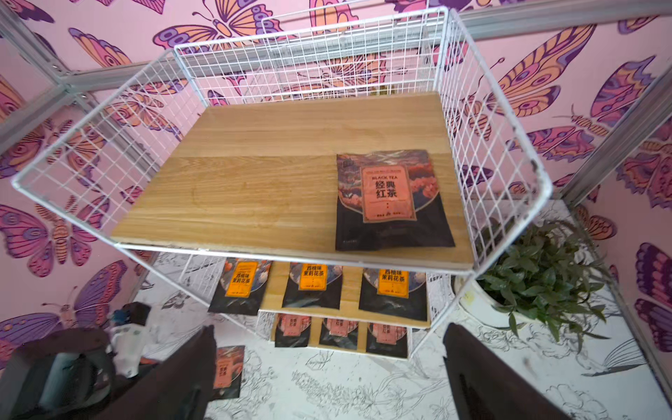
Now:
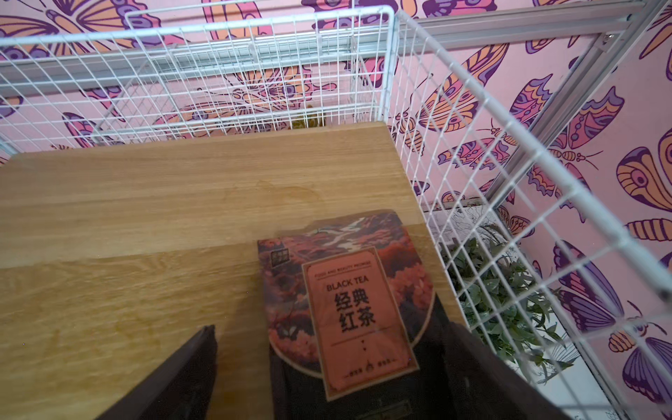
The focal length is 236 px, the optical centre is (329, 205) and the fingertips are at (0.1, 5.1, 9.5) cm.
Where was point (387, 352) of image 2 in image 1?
[400, 210]
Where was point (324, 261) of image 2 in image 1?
[373, 166]
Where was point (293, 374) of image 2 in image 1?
[347, 210]
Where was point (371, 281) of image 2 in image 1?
[398, 179]
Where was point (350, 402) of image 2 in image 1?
[375, 225]
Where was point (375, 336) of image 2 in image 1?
[394, 202]
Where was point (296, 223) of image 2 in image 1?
[365, 148]
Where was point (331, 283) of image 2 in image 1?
[375, 176]
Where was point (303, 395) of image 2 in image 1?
[351, 218]
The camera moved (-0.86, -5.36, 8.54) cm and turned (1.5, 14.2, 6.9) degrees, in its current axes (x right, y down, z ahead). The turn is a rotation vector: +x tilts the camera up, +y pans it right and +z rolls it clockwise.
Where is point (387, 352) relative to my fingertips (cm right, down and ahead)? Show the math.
Match in image 1: (400, 210)
Lens distortion: small
Corrected for the turn = (400, 210) rotated by (-1.5, -14.2, -6.9) degrees = (340, 211)
Shift in y = 211 − 352 = -141 px
Pixels from centre = 211 − 205 = 6 px
Depth = (focal length × move down − pixels from centre × move ahead) / shift = (236 × (-5.36) − 6 × 8.54) / (-141) = (-1264.96 − 51.24) / (-141) = -1316.2 / (-141) = 9.3 cm
Right of the camera ≈ 2.3 cm
Down from the camera ≈ 5.4 cm
From the fingertips = (right, down, depth) − fingertips = (2.3, 5.4, 9.3) − (0.1, 5.1, 9.5) = (2.2, 0.3, -0.2) cm
Between the fingers? maybe
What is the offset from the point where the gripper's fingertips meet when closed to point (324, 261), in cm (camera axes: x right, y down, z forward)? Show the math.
Match in image 1: (373, 166)
Lens distortion: small, but non-square pixels can throw off triangulation
Depth ≈ 11.5 cm
Right of the camera ≈ -0.2 cm
Down from the camera ≈ 2.5 cm
From the fingertips = (right, down, depth) − fingertips = (-0.2, 2.5, 11.5) − (0.1, 5.1, 9.5) = (-0.3, -2.6, 2.0) cm
Between the fingers? no
